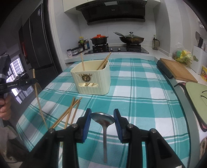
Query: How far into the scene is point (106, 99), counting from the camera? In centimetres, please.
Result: 33.9
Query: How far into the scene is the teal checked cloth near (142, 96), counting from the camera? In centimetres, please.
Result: 31.3
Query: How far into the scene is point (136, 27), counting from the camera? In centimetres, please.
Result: 84.2
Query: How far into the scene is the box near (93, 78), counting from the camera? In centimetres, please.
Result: 31.3
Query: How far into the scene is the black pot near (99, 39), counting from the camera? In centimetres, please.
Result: 84.5
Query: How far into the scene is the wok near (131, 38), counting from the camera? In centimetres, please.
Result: 69.1
